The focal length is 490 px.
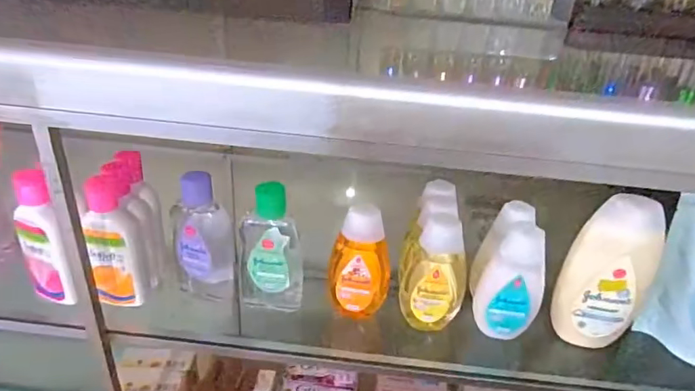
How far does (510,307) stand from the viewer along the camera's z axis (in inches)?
17.42

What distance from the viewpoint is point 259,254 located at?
44.3 cm

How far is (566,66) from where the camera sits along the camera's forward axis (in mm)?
511

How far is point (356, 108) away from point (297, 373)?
444mm

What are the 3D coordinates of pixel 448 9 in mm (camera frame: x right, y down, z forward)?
(102, -186, 495)

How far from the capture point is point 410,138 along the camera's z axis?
29.1cm

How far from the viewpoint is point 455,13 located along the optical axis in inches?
19.51

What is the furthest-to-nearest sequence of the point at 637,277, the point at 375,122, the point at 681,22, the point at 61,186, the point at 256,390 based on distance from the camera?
the point at 256,390, the point at 681,22, the point at 637,277, the point at 61,186, the point at 375,122

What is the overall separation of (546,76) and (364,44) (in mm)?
193

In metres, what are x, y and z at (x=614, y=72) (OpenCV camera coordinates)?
(0.277, -0.128, 0.512)

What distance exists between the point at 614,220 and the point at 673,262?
94 millimetres

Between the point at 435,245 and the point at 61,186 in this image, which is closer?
the point at 61,186

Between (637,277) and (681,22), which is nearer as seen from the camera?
(637,277)

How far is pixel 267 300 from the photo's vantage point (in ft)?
1.557

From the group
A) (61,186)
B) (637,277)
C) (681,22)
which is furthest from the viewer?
(681,22)

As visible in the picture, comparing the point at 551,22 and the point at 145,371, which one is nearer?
the point at 551,22

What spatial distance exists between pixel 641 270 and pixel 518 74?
227 mm

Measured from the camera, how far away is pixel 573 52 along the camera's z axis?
505 mm

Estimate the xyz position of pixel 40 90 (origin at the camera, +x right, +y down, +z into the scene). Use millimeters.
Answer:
(-184, -63, 296)

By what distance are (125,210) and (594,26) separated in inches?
19.21

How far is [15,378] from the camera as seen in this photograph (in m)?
1.238

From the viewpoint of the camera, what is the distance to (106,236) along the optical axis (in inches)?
17.05

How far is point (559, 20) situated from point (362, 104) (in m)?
0.309
